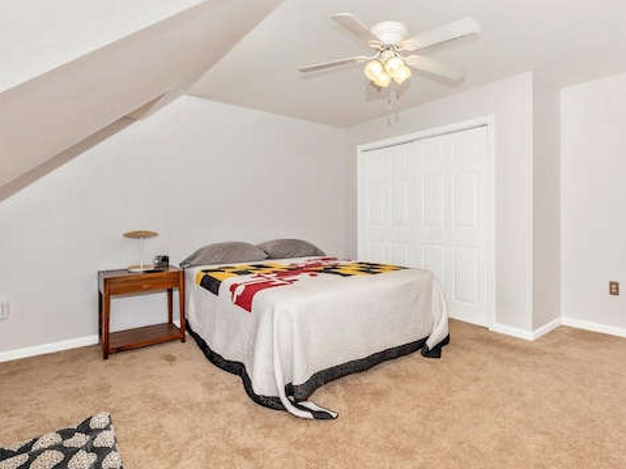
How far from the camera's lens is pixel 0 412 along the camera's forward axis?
84.9 inches

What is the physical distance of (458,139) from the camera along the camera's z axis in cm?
360

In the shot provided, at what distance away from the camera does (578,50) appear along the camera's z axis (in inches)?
100

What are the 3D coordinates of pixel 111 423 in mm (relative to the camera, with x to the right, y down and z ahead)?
(-1018, 965, 1980)

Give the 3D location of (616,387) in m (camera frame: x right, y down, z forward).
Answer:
(1.88, 0.94, 2.17)

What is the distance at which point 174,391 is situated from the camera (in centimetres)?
234

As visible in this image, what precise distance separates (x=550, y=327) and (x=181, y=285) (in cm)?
333

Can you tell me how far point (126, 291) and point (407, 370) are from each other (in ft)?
7.18

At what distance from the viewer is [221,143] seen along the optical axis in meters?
3.90

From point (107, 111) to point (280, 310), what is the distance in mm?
1540

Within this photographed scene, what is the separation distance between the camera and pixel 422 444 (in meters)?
1.70

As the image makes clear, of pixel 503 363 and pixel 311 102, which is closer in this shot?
pixel 503 363

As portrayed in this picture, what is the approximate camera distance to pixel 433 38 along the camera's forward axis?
1.86m

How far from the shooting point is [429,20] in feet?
7.06

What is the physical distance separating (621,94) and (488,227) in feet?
5.21

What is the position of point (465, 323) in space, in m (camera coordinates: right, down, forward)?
(1.53, 0.88, 3.57)

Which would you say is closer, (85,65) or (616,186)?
(85,65)

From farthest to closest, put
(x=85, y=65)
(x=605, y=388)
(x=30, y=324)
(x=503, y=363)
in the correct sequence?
1. (x=30, y=324)
2. (x=503, y=363)
3. (x=605, y=388)
4. (x=85, y=65)

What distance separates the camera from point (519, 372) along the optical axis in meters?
2.42

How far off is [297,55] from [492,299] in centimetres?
271

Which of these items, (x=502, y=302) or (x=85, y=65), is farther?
(x=502, y=302)

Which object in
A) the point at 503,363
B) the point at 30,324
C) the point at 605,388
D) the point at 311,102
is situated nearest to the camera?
the point at 605,388

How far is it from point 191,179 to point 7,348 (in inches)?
76.4
